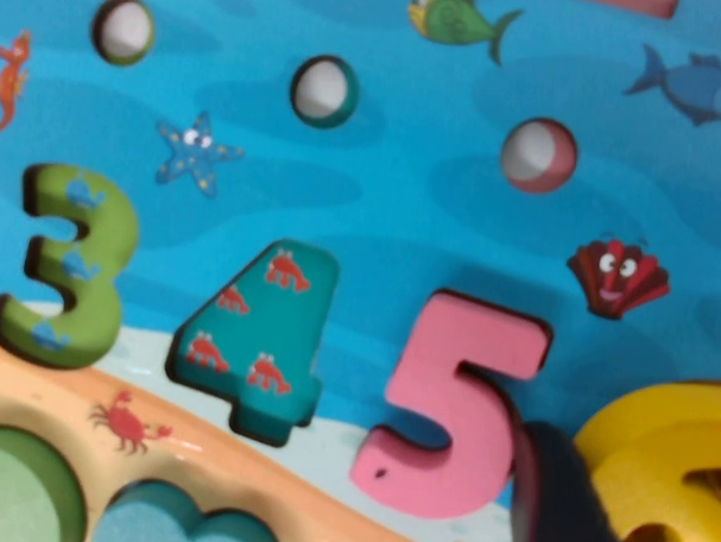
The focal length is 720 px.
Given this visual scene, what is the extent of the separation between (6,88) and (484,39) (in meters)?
0.075

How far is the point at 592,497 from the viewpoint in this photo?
89mm

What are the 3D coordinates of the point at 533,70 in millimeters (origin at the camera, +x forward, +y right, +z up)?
(101, 24, 28)

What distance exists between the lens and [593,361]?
105mm

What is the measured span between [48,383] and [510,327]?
7.7 centimetres

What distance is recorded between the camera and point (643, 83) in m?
0.099

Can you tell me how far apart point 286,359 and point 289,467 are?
1.7 centimetres

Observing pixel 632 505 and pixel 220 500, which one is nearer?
pixel 632 505

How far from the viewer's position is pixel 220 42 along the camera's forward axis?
0.354 ft

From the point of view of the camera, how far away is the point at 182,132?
11.1 cm

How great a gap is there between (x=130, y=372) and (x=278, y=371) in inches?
0.97

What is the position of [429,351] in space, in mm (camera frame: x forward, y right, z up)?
(102, 10, -11)

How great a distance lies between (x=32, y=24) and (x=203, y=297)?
50 mm

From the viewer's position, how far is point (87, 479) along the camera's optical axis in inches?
4.77

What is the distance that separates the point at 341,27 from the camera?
0.105 metres

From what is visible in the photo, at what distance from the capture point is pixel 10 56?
0.373 ft

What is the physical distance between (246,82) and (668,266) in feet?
0.218

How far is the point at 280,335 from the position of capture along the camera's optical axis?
0.114 m

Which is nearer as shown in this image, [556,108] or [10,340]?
[556,108]

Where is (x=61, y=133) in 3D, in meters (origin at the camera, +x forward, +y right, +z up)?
(0.114, -0.047, 0.022)
